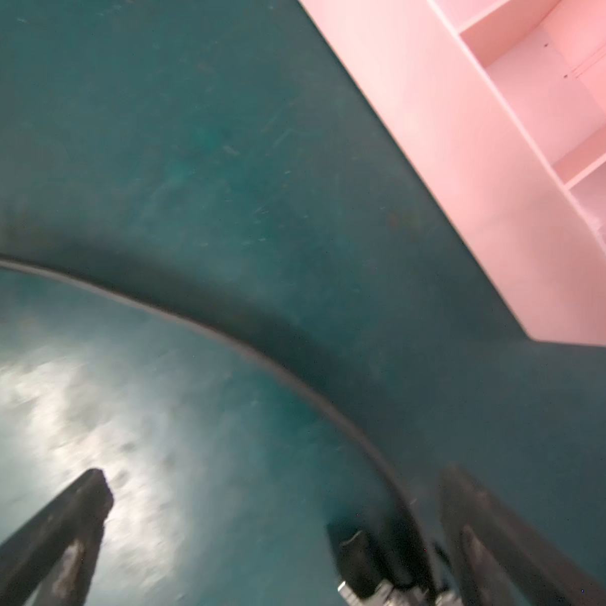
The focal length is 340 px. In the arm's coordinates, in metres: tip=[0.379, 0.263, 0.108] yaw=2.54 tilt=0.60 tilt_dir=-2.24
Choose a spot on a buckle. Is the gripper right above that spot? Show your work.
Buckle: at (365, 571)
Where the gripper would land: (256, 418)
Gap right in the image ≈ 0.058 m
Gap up in the image ≈ -0.070 m
Image right, in the arm's axes = (cos(yaw), sin(yaw)) = (cos(2.54), sin(2.54)) = (-0.824, 0.566)
Image up, in the arm's axes = (-sin(yaw), cos(yaw)) = (-0.566, -0.824)
Move = gap right * image right + gap up * image up = 0.058 * (-0.824, 0.566) + (-0.070) * (-0.566, -0.824) = (-0.008, 0.091) m
Target = tip + move = (0.379, 0.263) + (-0.008, 0.091) = (0.371, 0.354) m
Length of the move = sqrt((-0.008)^2 + 0.091^2) = 0.091 m
Lined up (within 0.02 m)? 0.091 >= 0.02, so no
